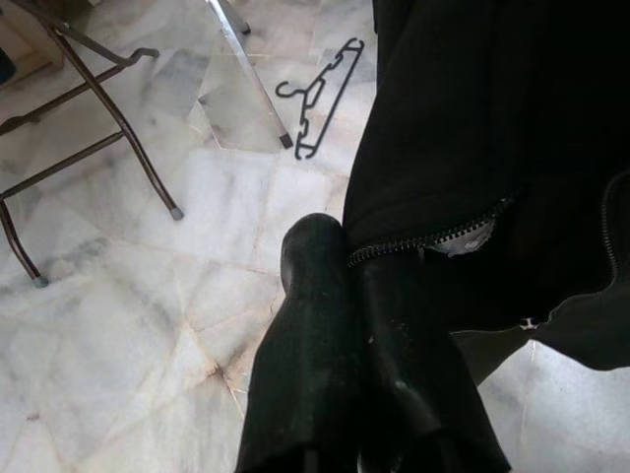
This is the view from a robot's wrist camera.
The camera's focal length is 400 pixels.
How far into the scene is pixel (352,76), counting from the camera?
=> Roughly 0.932 metres from the viewpoint.
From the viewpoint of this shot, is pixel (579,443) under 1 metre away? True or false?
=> true
